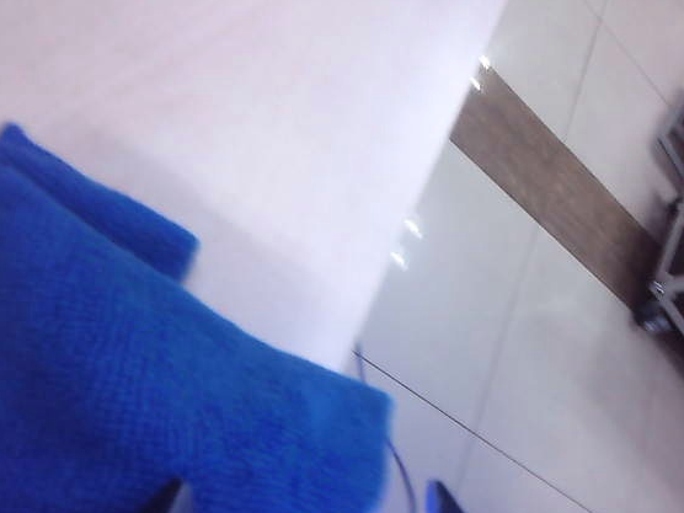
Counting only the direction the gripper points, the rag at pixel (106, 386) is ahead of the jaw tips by 2.1 cm.
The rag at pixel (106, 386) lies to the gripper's left.
